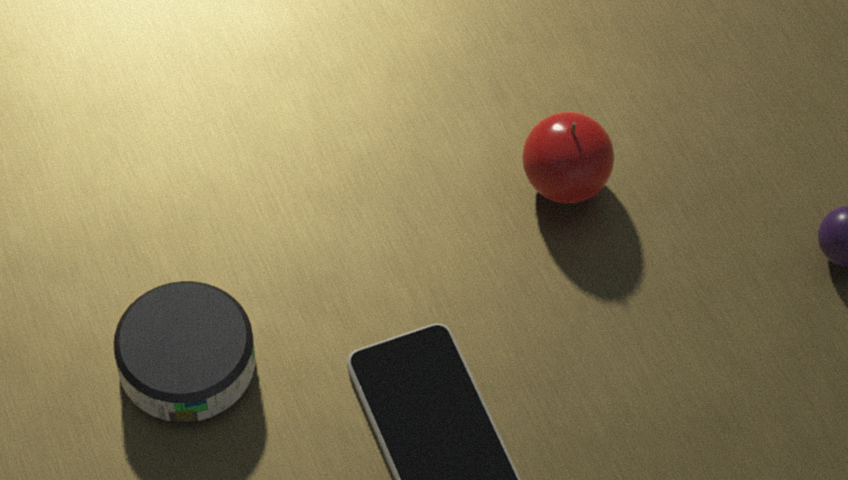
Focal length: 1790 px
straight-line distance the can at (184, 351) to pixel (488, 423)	19.0 cm
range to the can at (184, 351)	108.6 cm
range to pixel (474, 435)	109.3 cm
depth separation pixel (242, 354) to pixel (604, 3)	20.2 cm
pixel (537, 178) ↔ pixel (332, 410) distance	20.4 cm
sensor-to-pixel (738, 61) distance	126.5 cm
